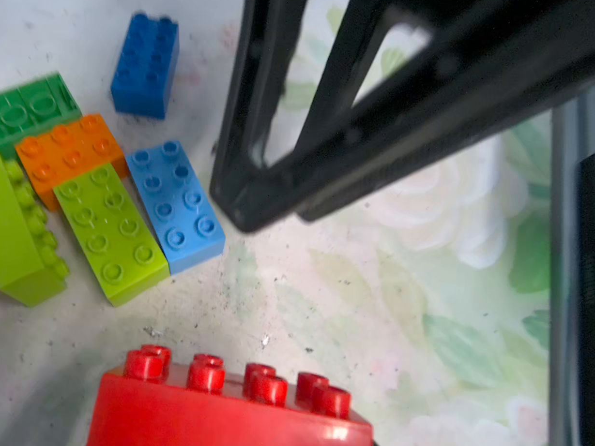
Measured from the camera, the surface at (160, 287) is 156 mm away.
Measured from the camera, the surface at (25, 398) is 119 mm away.
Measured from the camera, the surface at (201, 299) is 160 mm away.
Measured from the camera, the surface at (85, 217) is 138 mm away.
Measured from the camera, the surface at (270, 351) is 161 mm away.
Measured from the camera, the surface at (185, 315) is 154 mm away.
